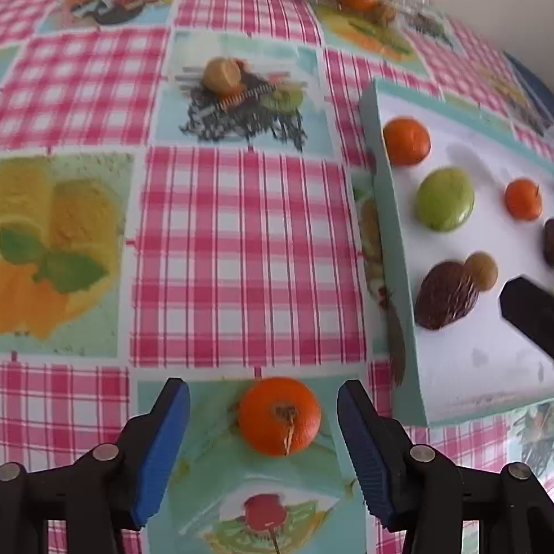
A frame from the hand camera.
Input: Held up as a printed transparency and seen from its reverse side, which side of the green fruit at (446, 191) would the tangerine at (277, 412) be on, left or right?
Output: Right.
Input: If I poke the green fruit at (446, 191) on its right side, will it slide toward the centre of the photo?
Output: Yes.
